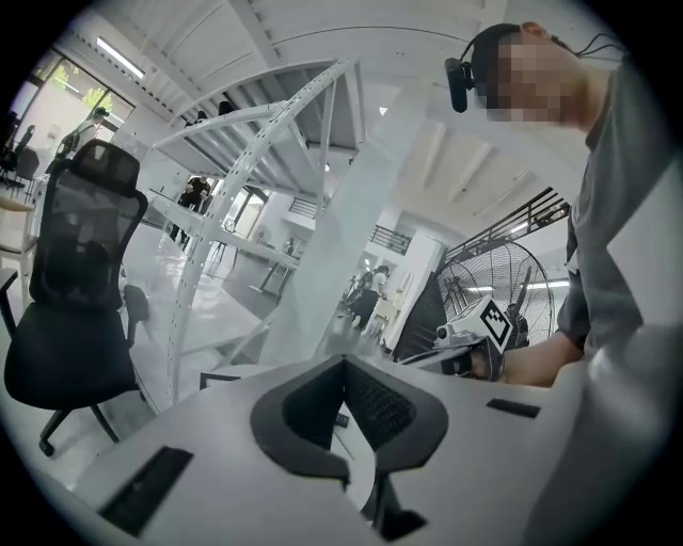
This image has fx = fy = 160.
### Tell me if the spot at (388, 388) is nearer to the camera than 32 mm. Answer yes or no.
no

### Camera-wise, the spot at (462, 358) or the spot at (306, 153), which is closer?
the spot at (462, 358)

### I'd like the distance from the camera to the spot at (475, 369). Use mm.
140 mm

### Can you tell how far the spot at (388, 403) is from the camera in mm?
64 mm

